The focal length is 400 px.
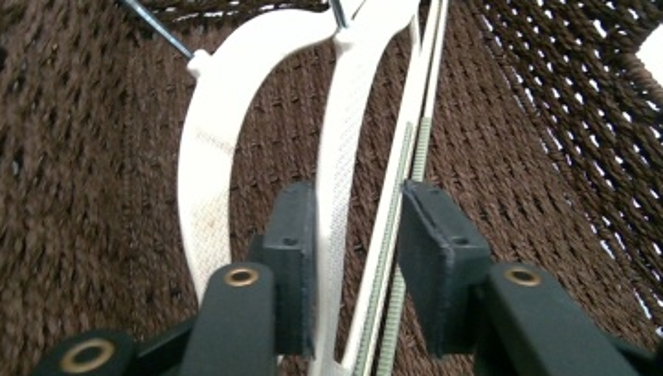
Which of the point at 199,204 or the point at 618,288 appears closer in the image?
the point at 199,204

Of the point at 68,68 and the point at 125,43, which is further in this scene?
the point at 125,43

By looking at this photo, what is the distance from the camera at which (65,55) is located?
15.7 cm

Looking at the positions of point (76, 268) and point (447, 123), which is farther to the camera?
point (447, 123)

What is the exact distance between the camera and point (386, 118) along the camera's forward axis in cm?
25.3

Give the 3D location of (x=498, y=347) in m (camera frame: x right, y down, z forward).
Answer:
(0.028, 0.027, 0.069)

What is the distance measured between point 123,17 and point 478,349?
27.4cm

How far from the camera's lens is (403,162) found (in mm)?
238

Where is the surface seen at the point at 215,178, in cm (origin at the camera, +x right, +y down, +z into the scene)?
(-2.6, -0.2, 8.8)

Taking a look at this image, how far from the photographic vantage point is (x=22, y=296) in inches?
4.29

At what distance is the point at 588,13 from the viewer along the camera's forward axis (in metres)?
0.215

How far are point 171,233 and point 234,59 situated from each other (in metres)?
0.147

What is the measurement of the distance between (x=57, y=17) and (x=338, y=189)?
0.144 metres

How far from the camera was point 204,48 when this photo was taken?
0.267 meters

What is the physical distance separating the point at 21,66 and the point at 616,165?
26.5 centimetres

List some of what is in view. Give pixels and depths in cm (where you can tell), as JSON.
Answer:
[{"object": "brown woven basket", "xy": [67, 199], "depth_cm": 14.3}, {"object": "cream hanger", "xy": [338, 154]}]

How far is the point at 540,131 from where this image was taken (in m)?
0.253

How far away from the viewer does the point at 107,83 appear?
8.23 inches
